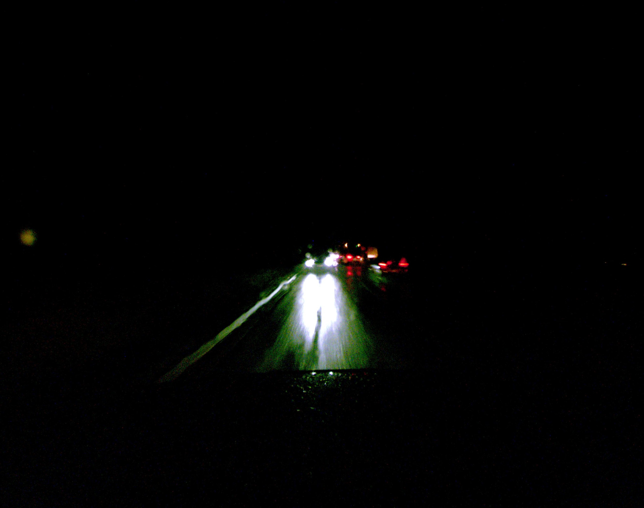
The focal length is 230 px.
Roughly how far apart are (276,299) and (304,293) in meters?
1.51

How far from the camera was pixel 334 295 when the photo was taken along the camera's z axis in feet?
29.3

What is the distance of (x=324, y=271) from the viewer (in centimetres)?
1990

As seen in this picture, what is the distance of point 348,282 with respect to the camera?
1263cm

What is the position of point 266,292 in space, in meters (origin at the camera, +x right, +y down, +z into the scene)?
(-2.24, 1.42, 8.95)

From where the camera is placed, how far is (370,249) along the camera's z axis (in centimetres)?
3585

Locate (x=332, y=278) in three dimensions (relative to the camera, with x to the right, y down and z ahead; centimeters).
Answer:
(61, 144, 1482)

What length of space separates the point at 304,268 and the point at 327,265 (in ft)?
12.0

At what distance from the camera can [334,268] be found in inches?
953

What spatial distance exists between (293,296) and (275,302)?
1091mm

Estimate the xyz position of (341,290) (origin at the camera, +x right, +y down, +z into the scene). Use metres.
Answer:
(0.78, 1.51, 9.91)

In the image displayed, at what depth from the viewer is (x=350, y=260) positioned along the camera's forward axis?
27.6 metres

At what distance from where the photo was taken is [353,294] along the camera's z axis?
8.89 metres

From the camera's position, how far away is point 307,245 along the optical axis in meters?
64.6

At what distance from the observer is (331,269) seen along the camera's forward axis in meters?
22.0
